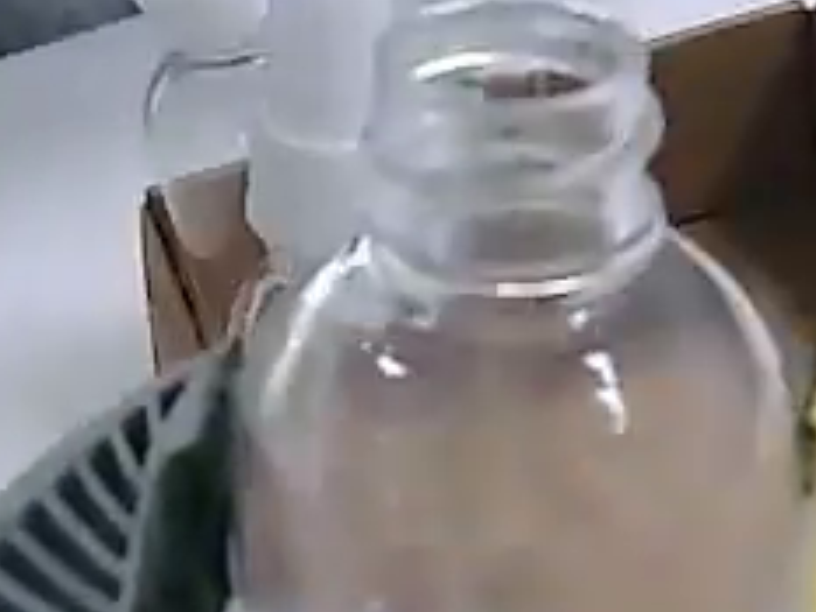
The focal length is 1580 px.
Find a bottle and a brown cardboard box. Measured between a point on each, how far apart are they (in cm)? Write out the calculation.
Bottle: pixel (520, 449), depth ≈ 11.0 cm
Brown cardboard box: pixel (800, 166), depth ≈ 36.8 cm
Difference across the image ≈ 8.5 cm
Depth difference = 36.8 - 11.0 = 25.8 cm
Total distance = √(difference across the image² + depth difference²) = √(8.5² + 25.8²) = 27.2 cm
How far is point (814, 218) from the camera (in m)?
0.36
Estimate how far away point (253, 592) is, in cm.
12.0
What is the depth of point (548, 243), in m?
0.11
